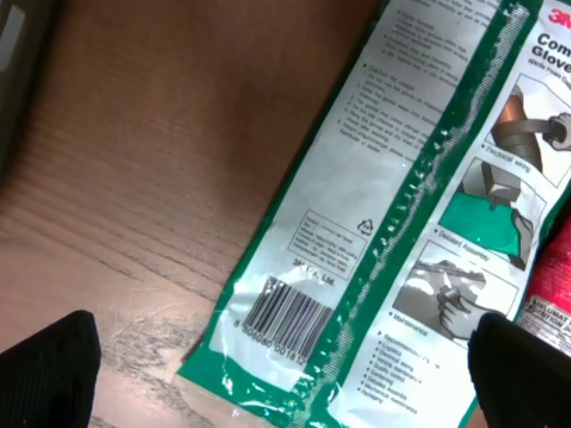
Prompt: A vertical line starts at the photo's centre and slides sideways. To reach a side edge without ever crossing the green glove package, which way should it slide, right or left?
Response: Left

Prompt: Which half of a mirrored copy of this photo contains the green glove package, left or right?
Response: Left

